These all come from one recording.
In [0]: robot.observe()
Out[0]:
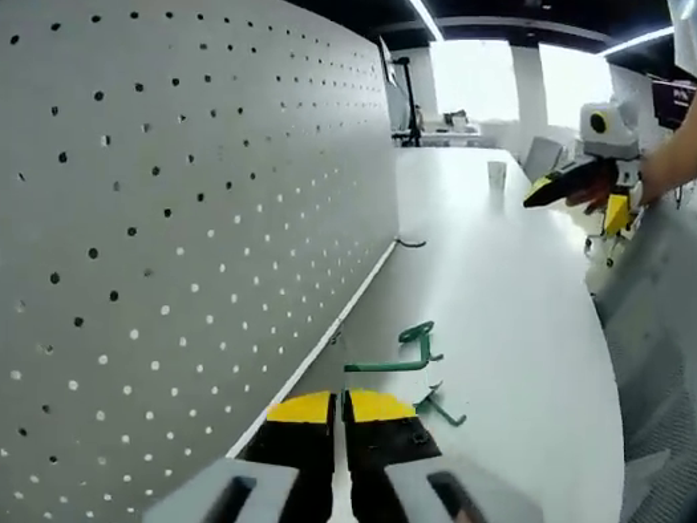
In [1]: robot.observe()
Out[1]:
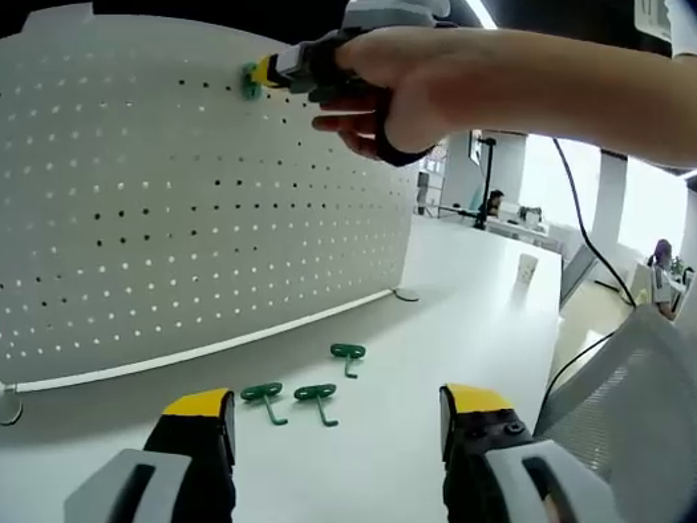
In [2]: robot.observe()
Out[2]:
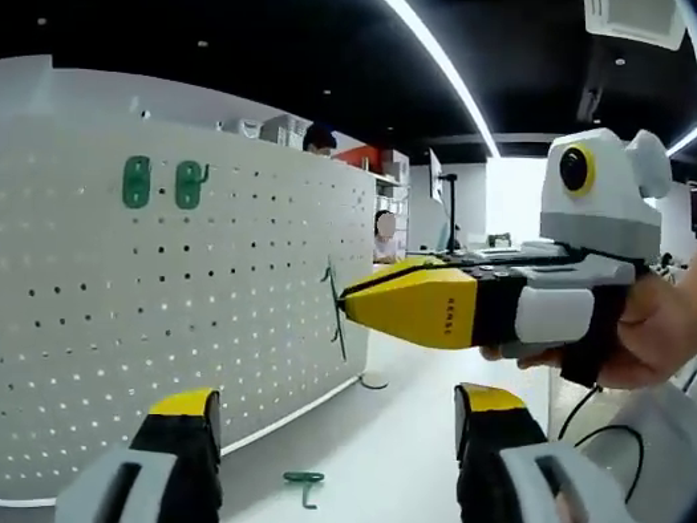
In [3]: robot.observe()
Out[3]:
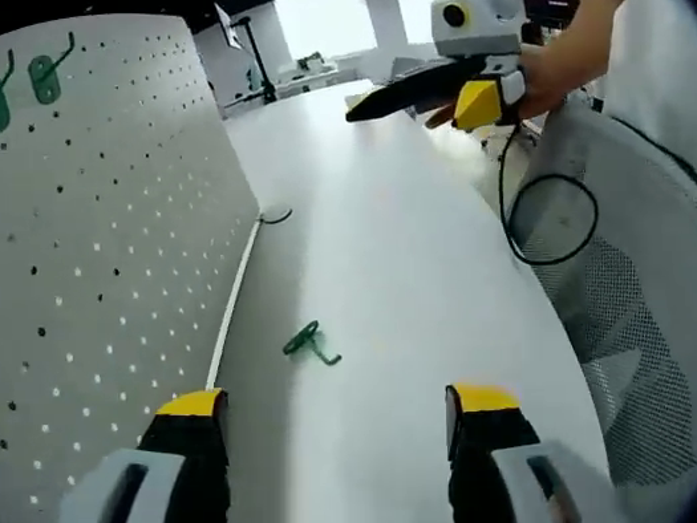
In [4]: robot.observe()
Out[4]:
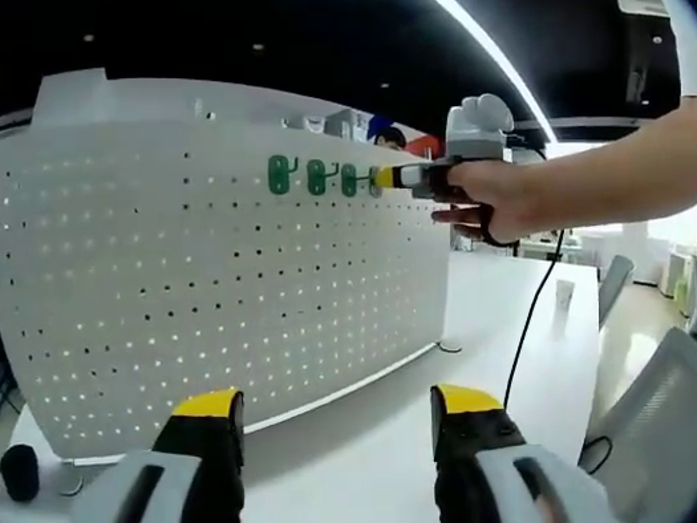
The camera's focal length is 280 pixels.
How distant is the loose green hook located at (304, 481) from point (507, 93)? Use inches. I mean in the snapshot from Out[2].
about 166 in
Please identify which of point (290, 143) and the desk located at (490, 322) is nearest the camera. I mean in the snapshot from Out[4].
point (290, 143)
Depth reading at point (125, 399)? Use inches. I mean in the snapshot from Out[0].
about 4 in
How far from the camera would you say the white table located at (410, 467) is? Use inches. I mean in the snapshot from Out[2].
about 11 in
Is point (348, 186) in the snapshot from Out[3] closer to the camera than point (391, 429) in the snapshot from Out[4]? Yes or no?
no
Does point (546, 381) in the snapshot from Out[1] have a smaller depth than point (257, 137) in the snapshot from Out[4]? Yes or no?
no
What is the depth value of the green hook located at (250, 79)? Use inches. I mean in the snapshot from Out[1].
about 10 in
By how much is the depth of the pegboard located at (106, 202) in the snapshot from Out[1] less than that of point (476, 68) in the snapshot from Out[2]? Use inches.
89 in
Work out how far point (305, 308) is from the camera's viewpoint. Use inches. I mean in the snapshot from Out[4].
about 13 in
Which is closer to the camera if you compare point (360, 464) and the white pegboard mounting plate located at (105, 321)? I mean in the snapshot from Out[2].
the white pegboard mounting plate located at (105, 321)
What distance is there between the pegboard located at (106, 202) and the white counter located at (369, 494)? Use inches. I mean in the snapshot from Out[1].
about 13 in
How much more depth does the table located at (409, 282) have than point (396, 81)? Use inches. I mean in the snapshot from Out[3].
about 4 in
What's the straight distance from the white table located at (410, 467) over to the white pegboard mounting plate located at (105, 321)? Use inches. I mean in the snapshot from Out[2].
about 14 in
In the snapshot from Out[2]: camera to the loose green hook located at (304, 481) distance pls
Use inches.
about 10 in
